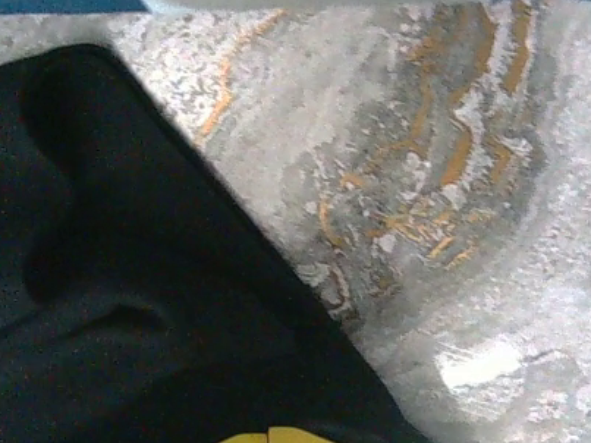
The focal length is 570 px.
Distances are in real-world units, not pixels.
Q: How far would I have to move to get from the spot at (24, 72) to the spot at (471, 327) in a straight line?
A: 13.1 cm.
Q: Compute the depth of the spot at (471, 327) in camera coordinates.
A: 14.8 cm.
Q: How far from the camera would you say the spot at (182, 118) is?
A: 14.5 cm.
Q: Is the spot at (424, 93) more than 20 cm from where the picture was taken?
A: No.
